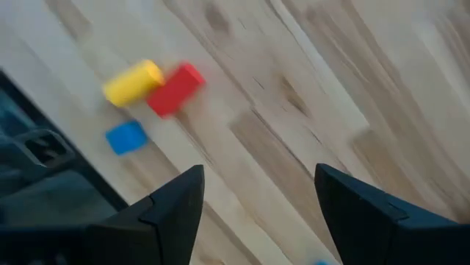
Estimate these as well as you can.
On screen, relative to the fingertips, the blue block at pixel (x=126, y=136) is higher.
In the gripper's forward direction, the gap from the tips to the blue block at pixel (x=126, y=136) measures 16.0 centimetres.
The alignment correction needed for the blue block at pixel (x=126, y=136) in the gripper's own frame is 14.1 centimetres left and 4.4 centimetres down.
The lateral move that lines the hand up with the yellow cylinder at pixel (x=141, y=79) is 11.7 centimetres left.
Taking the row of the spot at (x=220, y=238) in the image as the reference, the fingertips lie above it.
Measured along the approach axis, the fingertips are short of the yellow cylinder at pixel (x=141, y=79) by 16.5 centimetres.
